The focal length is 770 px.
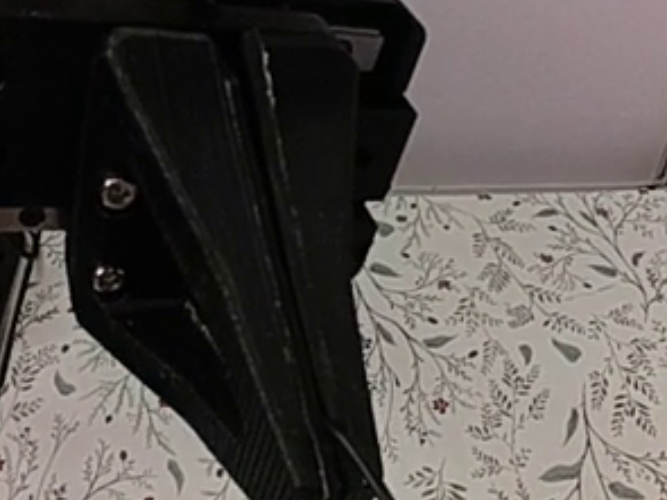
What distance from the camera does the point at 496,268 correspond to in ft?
2.445

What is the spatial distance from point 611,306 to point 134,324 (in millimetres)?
646

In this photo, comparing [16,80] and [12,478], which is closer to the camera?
[16,80]

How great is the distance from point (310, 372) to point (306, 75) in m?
0.051

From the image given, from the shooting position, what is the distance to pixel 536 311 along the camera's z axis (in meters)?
0.705

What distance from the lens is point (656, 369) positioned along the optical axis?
2.152 ft

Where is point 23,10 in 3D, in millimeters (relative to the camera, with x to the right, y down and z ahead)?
(-53, -38, 117)

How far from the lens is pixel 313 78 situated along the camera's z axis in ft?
0.424

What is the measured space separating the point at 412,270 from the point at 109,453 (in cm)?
33.0

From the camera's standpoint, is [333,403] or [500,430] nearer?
[333,403]

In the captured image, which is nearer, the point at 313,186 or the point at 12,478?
the point at 313,186

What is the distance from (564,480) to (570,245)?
0.280 metres

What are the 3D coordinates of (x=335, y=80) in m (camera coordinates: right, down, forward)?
(0.000, -0.029, 0.131)

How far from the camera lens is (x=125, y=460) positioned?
1.903ft

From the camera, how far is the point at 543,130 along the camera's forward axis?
85.1cm

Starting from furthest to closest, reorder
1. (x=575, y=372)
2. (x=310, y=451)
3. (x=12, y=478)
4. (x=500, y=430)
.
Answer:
(x=575, y=372)
(x=500, y=430)
(x=12, y=478)
(x=310, y=451)

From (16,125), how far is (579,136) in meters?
0.812

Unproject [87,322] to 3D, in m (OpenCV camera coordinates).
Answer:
(-0.049, 0.015, 0.147)

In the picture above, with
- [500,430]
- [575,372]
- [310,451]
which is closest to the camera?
[310,451]

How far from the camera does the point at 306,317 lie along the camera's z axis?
11.0cm

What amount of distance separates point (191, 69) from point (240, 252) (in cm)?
3.3

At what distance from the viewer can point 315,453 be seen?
10.0 cm

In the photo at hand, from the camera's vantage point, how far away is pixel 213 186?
0.370ft
